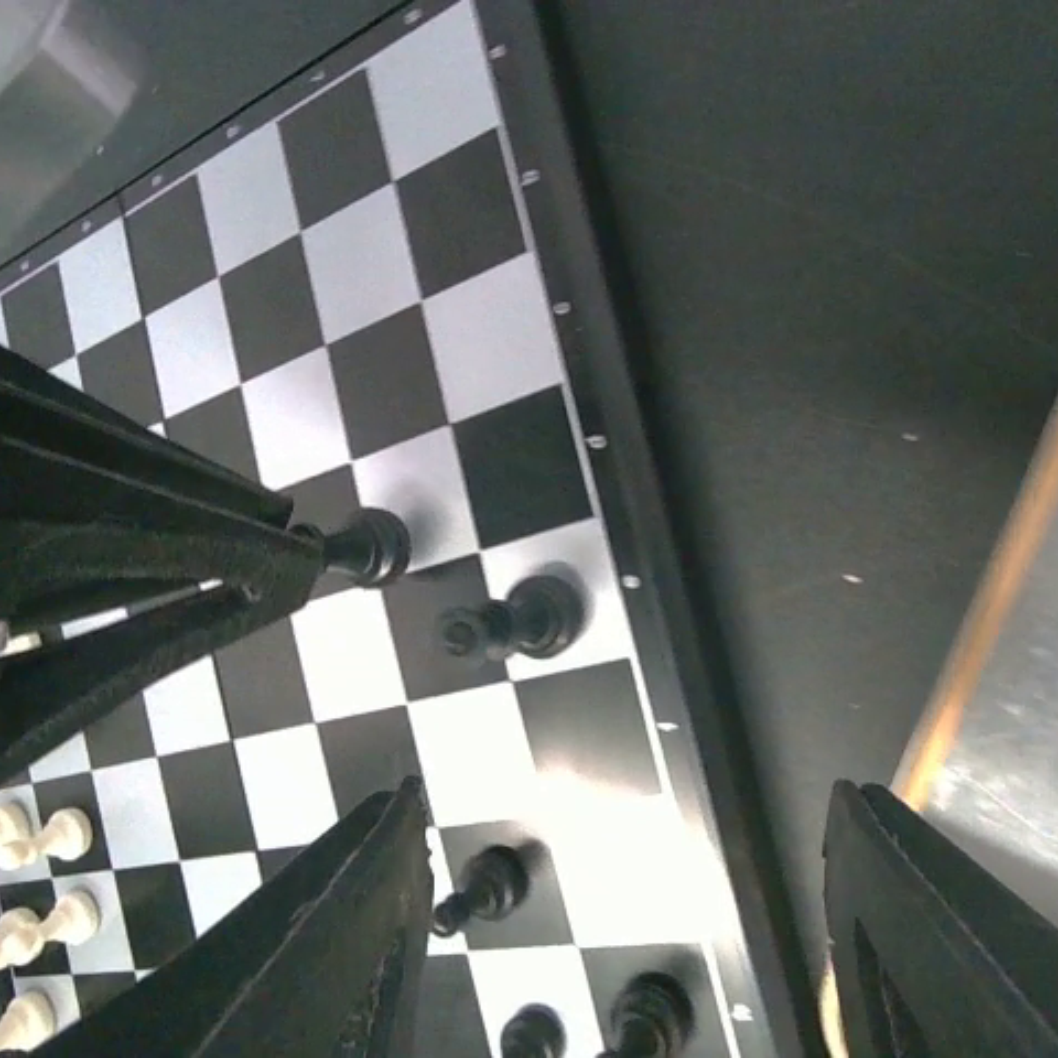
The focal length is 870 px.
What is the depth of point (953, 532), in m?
0.177
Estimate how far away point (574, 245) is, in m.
0.193
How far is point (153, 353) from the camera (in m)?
0.251
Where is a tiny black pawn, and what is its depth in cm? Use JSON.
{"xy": [651, 1015], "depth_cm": 18.5}
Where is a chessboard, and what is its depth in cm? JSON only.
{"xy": [329, 303], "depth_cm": 22.2}
